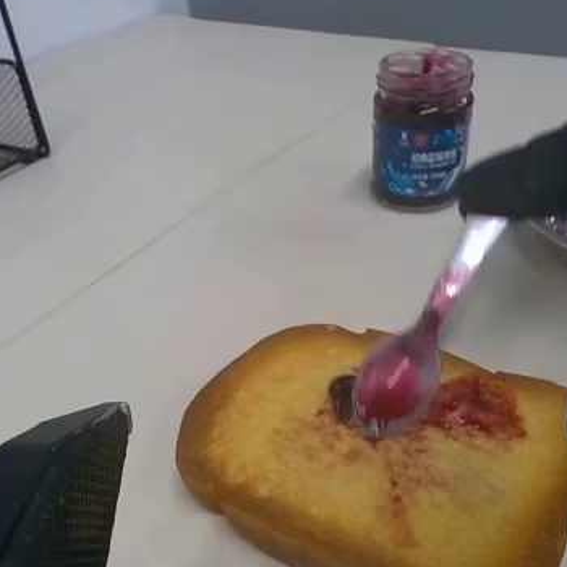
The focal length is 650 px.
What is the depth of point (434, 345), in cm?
23.3
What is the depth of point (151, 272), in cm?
35.2
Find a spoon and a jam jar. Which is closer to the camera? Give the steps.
Spoon: pixel (400, 375), depth: about 21.8 cm
Jam jar: pixel (425, 99), depth: about 33.8 cm
Compare the depths: 21.8 < 33.8
Answer: spoon
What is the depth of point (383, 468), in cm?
20.9
